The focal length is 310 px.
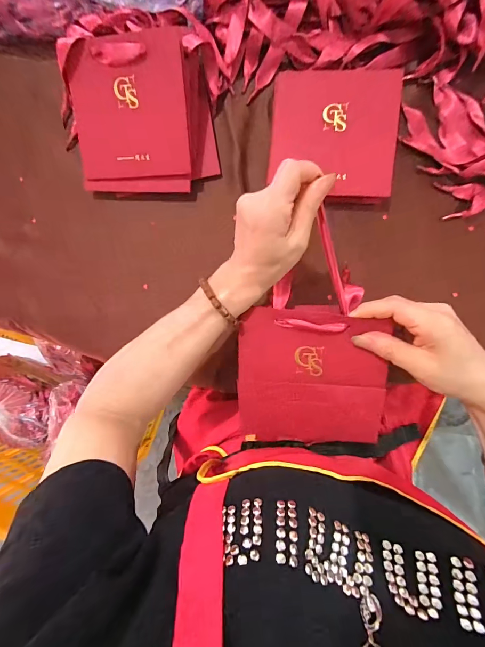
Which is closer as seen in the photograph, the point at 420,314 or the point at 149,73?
the point at 420,314

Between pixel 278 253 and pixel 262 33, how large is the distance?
0.317 metres

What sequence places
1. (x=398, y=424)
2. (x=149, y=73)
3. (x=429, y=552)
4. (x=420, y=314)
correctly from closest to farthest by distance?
(x=429, y=552) → (x=420, y=314) → (x=149, y=73) → (x=398, y=424)

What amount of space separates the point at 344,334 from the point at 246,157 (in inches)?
10.50

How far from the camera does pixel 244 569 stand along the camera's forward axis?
0.156 meters

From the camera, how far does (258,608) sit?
14.5cm

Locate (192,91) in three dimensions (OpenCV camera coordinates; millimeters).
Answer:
(-60, -274, 371)

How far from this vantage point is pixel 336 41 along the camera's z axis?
38.0 cm

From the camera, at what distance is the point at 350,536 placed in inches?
7.32

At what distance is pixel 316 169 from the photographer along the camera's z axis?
9.49 inches

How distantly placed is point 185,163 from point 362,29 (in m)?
0.272

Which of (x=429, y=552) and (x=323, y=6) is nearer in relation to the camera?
(x=429, y=552)

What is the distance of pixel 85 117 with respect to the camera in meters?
0.376

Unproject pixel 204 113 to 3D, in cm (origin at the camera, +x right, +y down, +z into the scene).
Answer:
(-4.8, -26.4, 39.6)

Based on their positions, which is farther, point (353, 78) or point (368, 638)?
point (353, 78)

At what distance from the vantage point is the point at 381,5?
0.358 m

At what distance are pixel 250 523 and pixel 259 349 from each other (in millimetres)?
158

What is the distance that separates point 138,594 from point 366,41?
56.8 cm

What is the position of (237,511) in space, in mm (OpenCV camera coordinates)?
(-3, 109, 182)

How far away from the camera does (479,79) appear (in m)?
0.376

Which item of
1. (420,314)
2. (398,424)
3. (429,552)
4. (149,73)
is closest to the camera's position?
(429,552)

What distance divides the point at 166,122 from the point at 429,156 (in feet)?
1.035

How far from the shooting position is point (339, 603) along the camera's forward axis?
16.2 cm
